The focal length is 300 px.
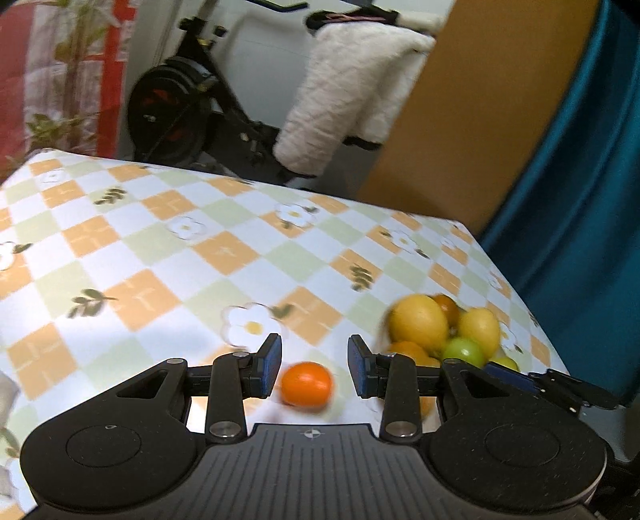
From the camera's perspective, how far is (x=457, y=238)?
56.5cm

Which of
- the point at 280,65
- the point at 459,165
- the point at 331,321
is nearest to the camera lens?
the point at 331,321

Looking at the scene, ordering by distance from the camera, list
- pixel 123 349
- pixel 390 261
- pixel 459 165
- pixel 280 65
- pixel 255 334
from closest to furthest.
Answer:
pixel 123 349, pixel 255 334, pixel 390 261, pixel 459 165, pixel 280 65

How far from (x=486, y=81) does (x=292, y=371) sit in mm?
645

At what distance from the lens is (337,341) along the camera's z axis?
0.909 ft

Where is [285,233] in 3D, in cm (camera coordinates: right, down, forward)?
(-3.5, -4.7, 37.1)

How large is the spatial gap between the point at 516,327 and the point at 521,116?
44.9cm

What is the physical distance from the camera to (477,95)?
476 millimetres

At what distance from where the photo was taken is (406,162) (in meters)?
0.617

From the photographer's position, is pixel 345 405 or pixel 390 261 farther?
pixel 390 261

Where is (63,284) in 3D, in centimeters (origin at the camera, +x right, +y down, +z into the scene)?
(-22.9, 1.2, 20.3)

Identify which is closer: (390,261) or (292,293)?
(292,293)

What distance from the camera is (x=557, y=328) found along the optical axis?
1.511 ft

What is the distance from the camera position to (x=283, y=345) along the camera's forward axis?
10.01 inches

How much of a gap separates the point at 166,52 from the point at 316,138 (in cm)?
102.3

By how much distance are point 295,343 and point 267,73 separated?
4.069 feet

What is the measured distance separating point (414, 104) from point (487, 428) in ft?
2.110

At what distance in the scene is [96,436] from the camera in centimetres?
4.6

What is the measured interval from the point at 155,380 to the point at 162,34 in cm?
157.0

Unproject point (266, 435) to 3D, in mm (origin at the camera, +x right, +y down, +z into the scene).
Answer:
(-10, 35, 56)

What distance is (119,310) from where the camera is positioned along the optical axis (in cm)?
21.5

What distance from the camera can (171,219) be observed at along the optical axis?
317mm

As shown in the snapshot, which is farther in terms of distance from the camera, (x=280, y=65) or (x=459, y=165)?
(x=280, y=65)
